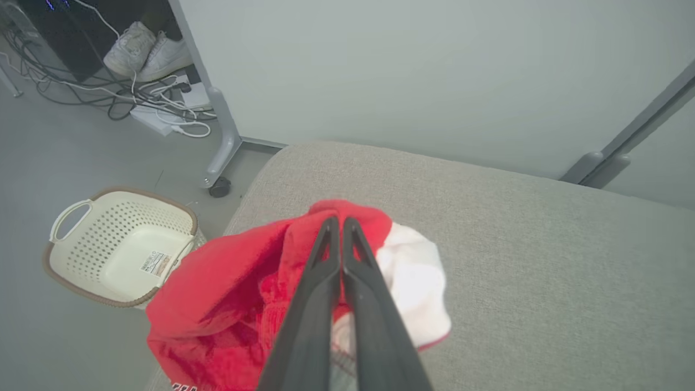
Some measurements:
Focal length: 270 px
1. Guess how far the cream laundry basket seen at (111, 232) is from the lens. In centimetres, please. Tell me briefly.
That's 66.0 cm.
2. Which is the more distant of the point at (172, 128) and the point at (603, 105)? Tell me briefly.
The point at (172, 128) is more distant.
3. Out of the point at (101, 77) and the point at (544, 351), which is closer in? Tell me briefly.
It looks like the point at (544, 351) is nearer.
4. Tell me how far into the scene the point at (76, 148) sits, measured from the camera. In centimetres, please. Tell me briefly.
88.3 cm.
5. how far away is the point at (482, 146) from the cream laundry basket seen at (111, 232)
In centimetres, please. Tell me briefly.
Roughly 93.9 cm.
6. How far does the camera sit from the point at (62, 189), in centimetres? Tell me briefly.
The depth is 78.0 cm.
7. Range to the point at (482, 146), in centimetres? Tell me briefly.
Roughly 64.2 cm.
